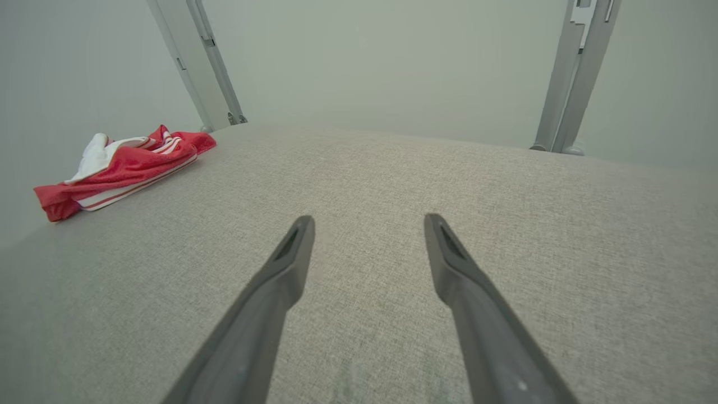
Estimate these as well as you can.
is pixel (303, 339) nearer to camera compared to pixel (492, 24)
Answer yes or no.
Yes
Could you estimate how far pixel (534, 90) is from the camera?
Approximately 53.9 centimetres
Is pixel (222, 51) or pixel (575, 125) the nearer one?
Pixel (575, 125)
Guess how far pixel (203, 243) is from the lens.
Approximately 26.6 centimetres
Depth reading at pixel (649, 26)?
Approximately 40.9 centimetres
How far would I have to move to get from pixel (203, 243) to pixel (222, 51) in a straight line?
Approximately 88.3 centimetres
